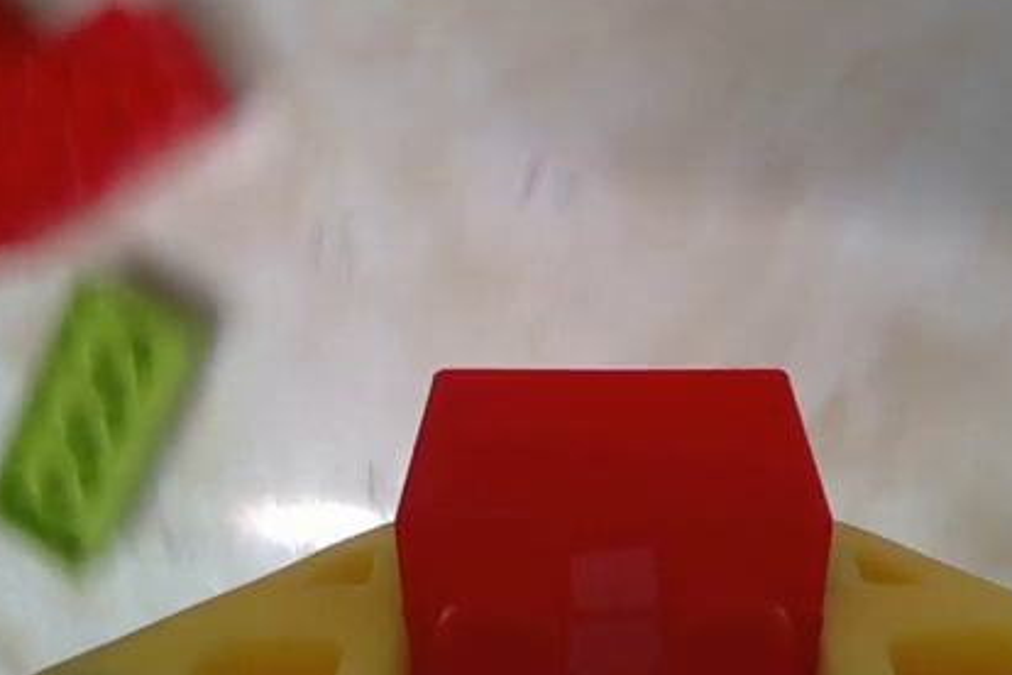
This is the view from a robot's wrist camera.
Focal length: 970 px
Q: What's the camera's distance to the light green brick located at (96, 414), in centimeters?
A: 21.5 cm.
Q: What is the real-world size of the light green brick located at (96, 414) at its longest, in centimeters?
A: 6.5 cm.
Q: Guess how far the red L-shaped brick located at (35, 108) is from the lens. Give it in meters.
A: 0.204 m.
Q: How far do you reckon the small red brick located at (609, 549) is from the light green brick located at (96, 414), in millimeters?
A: 188 mm.
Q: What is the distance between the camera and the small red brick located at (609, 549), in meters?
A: 0.069 m.
